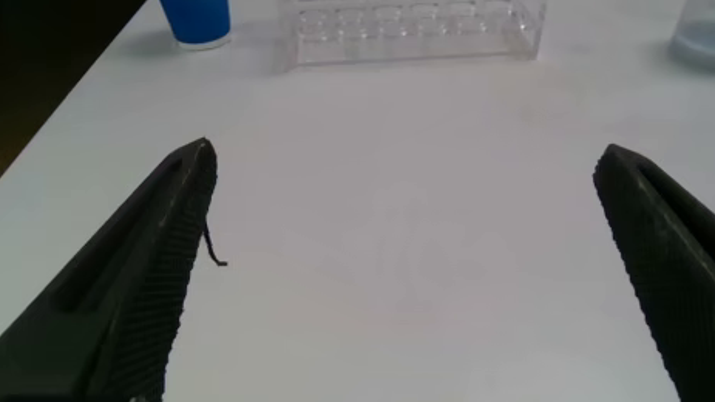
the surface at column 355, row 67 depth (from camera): 46.3 cm
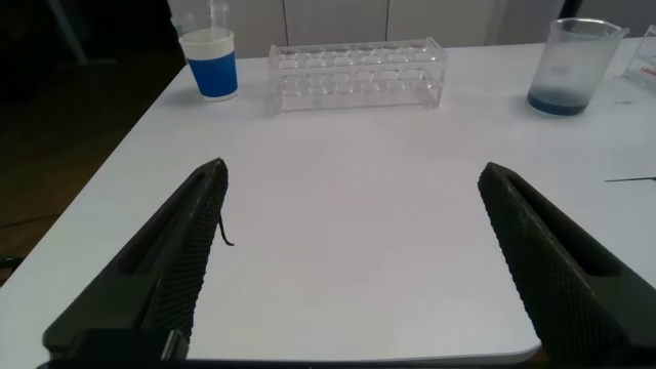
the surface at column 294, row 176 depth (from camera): 36.4 cm
